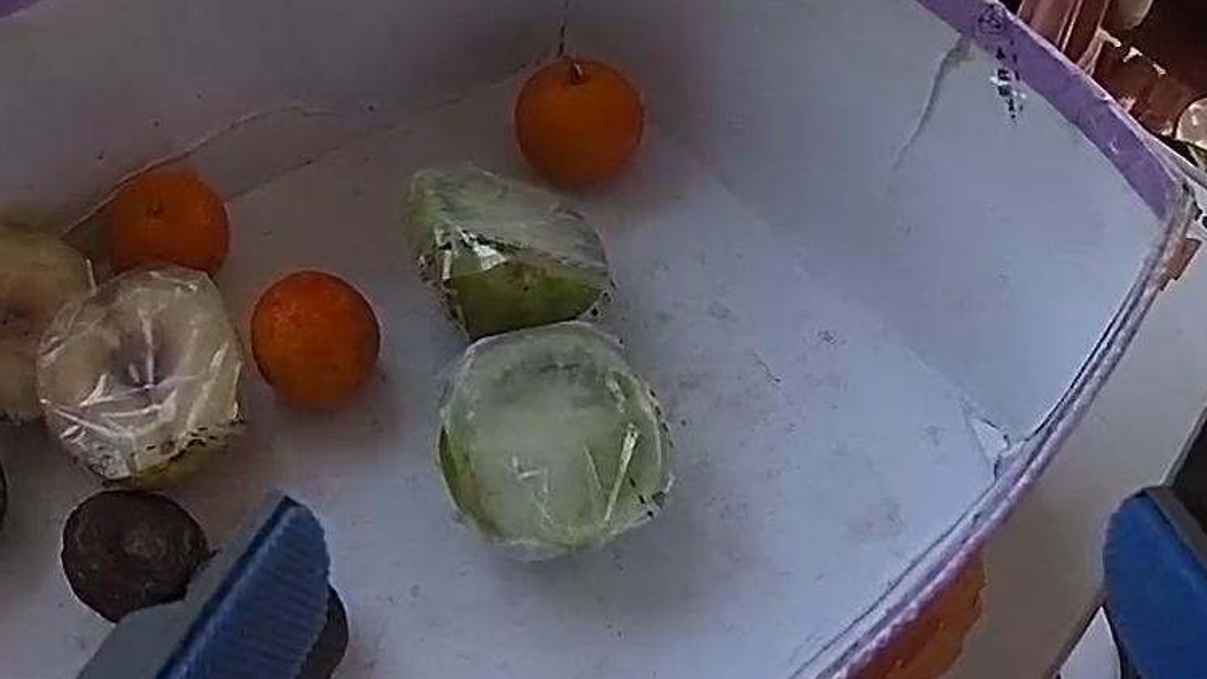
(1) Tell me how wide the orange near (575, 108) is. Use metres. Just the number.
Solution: 0.044
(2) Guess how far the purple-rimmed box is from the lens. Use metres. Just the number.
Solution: 0.317
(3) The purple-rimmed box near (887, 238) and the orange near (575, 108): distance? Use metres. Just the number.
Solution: 0.112
